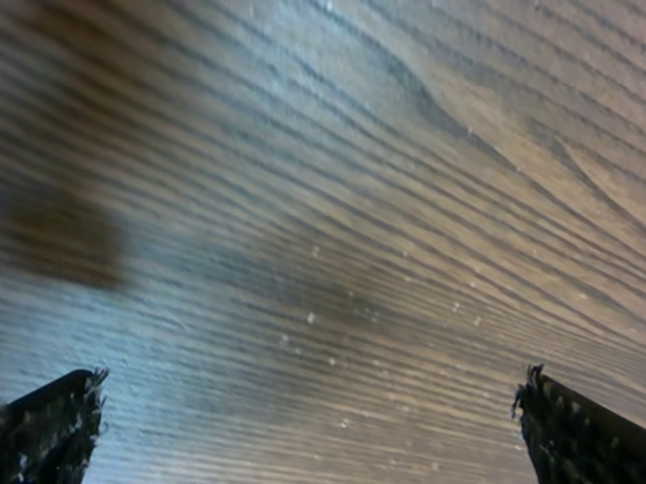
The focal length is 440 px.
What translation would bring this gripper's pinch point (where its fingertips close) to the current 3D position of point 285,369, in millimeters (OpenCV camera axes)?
(-10, 8, 48)

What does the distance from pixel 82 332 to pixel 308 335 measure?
0.066m

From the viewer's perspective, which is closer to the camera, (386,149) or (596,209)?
(386,149)

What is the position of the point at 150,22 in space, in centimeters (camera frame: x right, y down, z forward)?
(-3.9, -5.0, 9.8)

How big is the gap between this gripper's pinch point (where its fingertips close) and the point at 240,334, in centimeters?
4.5

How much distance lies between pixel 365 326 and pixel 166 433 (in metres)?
0.073

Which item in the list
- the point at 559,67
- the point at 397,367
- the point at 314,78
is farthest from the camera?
the point at 397,367

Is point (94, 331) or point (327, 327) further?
point (327, 327)

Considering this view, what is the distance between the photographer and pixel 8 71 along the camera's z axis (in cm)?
9.3

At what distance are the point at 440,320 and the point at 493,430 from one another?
0.070m

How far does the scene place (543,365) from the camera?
183 millimetres

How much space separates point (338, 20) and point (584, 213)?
0.375 feet

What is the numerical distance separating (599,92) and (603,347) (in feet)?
0.368

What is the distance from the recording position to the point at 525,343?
0.575 feet

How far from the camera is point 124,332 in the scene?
12.1 cm

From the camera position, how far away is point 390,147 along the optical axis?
0.127 metres

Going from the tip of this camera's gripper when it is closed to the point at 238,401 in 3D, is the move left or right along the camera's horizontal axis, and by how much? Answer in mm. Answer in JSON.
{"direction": "left", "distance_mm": 25}

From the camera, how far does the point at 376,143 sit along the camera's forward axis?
0.125 meters

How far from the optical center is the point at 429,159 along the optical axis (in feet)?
0.436

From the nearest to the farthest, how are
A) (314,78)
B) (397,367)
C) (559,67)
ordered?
(314,78), (559,67), (397,367)

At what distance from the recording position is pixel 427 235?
5.61 inches

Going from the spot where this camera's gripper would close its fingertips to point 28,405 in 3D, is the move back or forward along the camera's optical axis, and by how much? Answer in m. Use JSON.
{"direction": "back", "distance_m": 0.022}

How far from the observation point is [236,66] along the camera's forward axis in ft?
0.350

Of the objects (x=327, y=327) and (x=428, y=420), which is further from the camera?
(x=428, y=420)

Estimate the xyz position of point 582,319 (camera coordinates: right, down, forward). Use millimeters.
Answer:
(107, 32, 181)

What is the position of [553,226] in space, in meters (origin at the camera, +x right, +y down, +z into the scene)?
(0.083, -0.006, 0.158)

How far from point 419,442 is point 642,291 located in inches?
4.54
